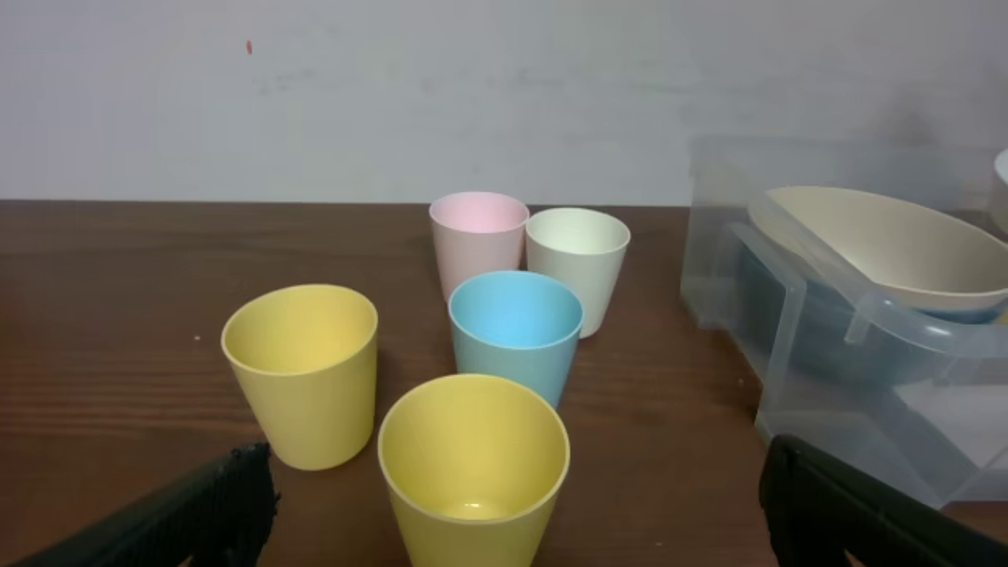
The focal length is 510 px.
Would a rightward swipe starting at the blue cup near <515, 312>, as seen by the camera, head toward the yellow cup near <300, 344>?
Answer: No.
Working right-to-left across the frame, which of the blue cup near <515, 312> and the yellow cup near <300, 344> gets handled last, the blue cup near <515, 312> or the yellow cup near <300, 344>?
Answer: The yellow cup.
